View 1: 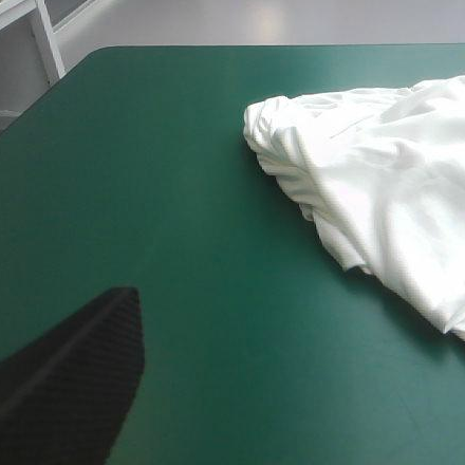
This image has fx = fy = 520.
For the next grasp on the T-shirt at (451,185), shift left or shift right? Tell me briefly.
Right, as far as I can tell.

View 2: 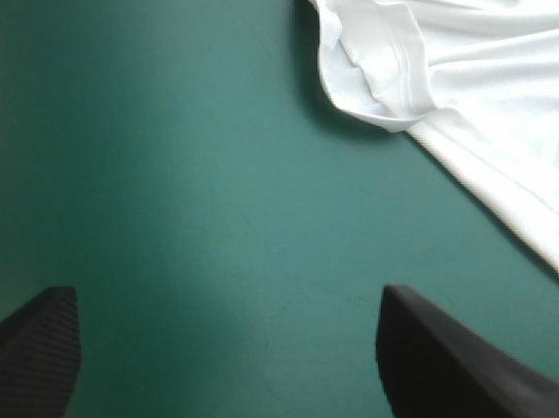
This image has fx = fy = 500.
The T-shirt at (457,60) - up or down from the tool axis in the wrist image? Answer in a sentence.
It has to go up to point at the T-shirt at (457,60).

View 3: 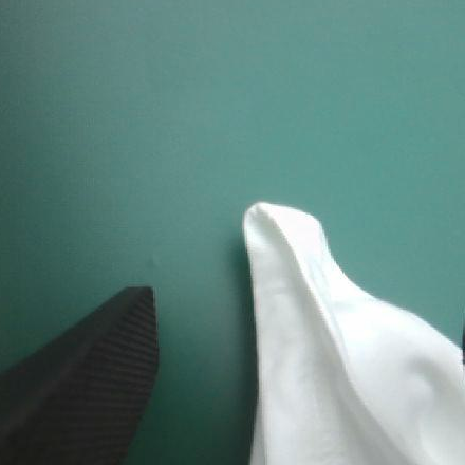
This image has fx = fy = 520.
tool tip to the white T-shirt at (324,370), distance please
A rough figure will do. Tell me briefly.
Looks like 4 centimeters.

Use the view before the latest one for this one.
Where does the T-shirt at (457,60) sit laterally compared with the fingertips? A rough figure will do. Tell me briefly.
That's 18 centimeters right.

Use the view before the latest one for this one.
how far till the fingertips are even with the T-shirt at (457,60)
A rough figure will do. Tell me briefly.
30 centimeters or so.

